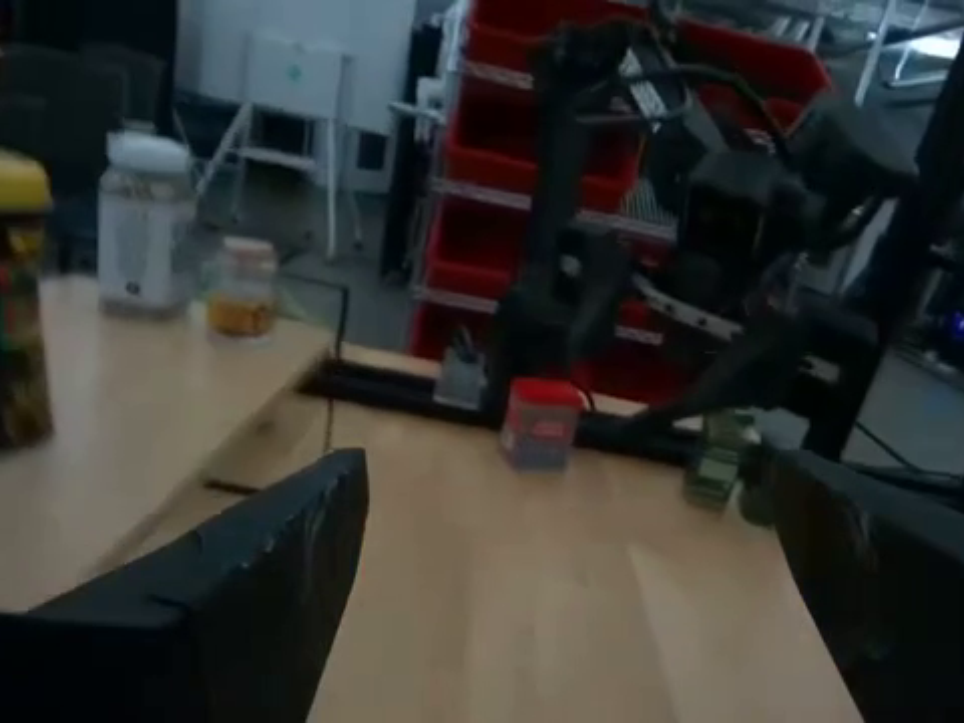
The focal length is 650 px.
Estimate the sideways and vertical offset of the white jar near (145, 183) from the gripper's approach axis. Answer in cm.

The gripper should go 23.0 centimeters to the left and 2.7 centimeters up.

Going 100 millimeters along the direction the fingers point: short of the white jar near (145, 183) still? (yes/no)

yes

